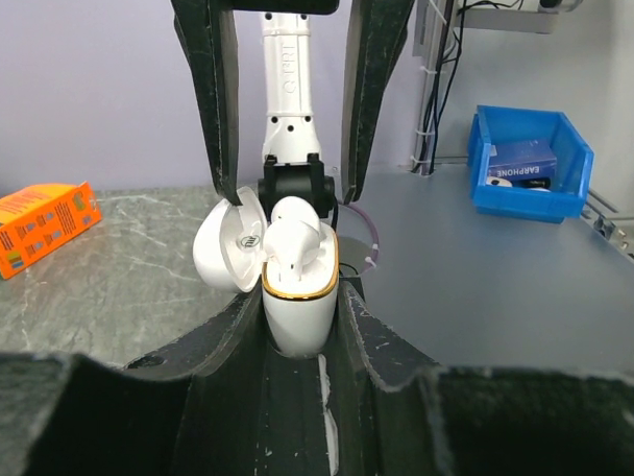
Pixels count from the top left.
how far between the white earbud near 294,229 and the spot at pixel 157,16 I'd say 26.0 inches.
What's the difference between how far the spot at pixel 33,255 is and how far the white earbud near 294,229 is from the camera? Roughly 17.2 inches farther from the camera.
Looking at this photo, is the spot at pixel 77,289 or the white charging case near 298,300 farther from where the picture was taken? The spot at pixel 77,289 is the farther one.
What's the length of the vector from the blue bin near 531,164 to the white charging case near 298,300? Estimated: 27.6 inches.
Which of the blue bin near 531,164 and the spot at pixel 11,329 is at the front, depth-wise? The spot at pixel 11,329 is closest.
